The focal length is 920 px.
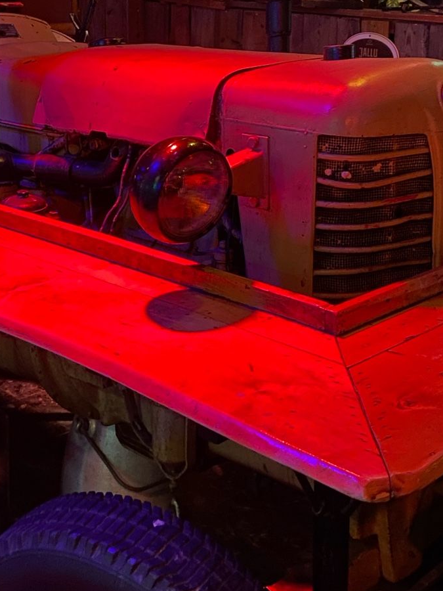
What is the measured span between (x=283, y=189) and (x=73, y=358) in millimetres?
625

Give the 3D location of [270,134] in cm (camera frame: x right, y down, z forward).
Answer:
(11, -35, 197)

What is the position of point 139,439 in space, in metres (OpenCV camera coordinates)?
(-0.19, 0.33, 2.21)

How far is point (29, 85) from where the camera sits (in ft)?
8.74

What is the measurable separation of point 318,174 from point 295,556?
1418 millimetres

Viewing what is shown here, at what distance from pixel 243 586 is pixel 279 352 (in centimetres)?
38

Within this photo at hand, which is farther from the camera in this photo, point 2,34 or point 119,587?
point 2,34

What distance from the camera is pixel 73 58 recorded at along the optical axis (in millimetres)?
2613

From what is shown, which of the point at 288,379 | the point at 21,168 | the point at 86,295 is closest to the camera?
the point at 288,379

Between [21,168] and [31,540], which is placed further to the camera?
[21,168]

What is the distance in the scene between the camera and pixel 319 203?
193cm

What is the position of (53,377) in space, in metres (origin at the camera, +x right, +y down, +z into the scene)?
(-0.40, 0.19, 2.21)

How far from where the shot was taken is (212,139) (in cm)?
210

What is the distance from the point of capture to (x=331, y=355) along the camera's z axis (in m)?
1.61

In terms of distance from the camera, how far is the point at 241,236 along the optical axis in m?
2.12

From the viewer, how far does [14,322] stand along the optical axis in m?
1.70

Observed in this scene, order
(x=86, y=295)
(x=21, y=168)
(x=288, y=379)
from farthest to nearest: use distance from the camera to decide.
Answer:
(x=21, y=168)
(x=86, y=295)
(x=288, y=379)

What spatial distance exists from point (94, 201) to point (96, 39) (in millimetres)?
1123

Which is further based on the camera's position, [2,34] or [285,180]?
[2,34]

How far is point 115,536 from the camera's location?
5.39 ft

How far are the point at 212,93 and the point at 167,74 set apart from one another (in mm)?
206

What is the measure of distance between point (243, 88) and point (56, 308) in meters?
0.67

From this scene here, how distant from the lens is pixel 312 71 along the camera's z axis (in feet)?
6.67
